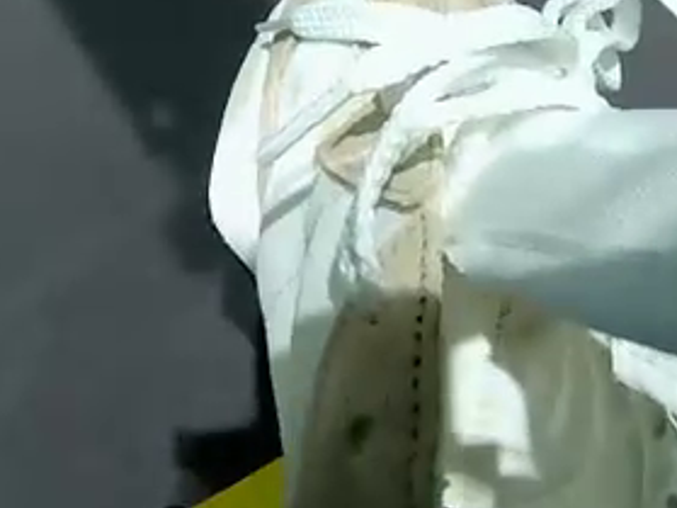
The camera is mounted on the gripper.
Q: Does the gap between the lens and point (144, 343) exceed 0.1 m?
[A] Yes [B] No
A: [A]
Q: Depth to point (3, 110), please.
[A] 0.13 m [B] 0.25 m
A: [B]
Q: What's the range from the camera to point (93, 472)?
[A] 0.11 m [B] 0.21 m
A: [B]
Q: Depth-wise, how much farther is point (103, 35) than point (214, 397)?
[A] 0.03 m [B] 0.02 m [C] 0.05 m [D] 0.09 m
A: [C]
Q: Compute the depth of point (66, 1) in camera coordinates.
[A] 0.28 m [B] 0.10 m [C] 0.17 m
A: [A]
Q: what depth is point (197, 346) at
[A] 0.23 m [B] 0.37 m
A: [A]
Q: How distant is point (144, 343) from point (103, 35)?
[A] 0.19 m [B] 0.38 m [C] 0.09 m
A: [A]
